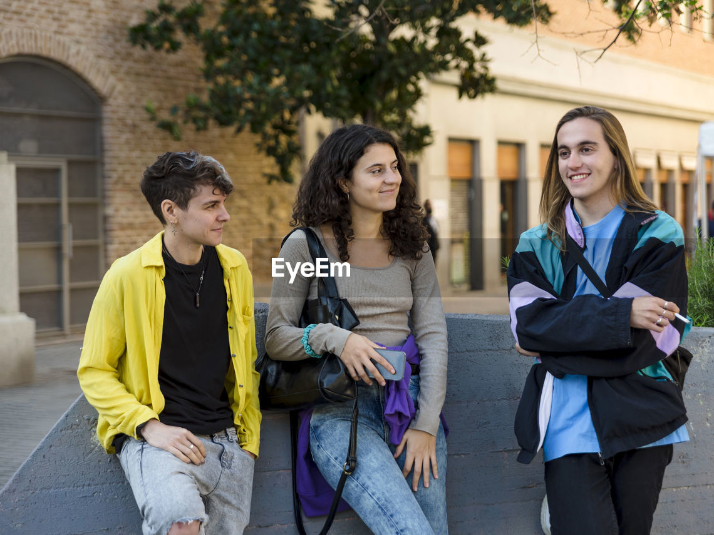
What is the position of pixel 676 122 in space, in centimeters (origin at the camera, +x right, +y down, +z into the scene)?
(1040, -472, 2855)

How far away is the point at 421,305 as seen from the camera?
11.1ft

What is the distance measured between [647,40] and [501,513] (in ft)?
83.3

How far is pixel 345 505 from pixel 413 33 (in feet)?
51.9

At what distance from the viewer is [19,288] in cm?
1268

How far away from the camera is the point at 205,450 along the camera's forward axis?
2920 mm

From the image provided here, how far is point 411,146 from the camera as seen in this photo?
48.7ft

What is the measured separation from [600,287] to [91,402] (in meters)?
1.71

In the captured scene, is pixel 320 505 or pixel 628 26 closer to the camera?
pixel 320 505

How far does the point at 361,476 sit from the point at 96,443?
1003mm

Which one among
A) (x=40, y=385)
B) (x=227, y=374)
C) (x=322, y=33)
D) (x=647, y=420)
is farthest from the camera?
(x=322, y=33)

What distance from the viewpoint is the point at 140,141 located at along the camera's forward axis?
45.6ft

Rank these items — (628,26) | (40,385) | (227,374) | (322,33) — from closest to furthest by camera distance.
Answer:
(227,374) < (628,26) < (40,385) < (322,33)

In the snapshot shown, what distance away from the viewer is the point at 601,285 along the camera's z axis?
2.84 m

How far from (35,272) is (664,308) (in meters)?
11.7

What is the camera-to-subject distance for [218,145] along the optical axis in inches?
592

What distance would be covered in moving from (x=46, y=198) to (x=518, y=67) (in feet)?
40.5

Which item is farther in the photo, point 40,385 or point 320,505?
point 40,385

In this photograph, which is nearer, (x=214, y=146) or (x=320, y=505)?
(x=320, y=505)

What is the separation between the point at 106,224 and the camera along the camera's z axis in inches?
538

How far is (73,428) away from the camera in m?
3.25

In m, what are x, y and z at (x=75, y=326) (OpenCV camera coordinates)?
(-4.26, 0.89, 13.43)

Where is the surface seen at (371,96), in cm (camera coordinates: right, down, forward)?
(22, -266, 1365)
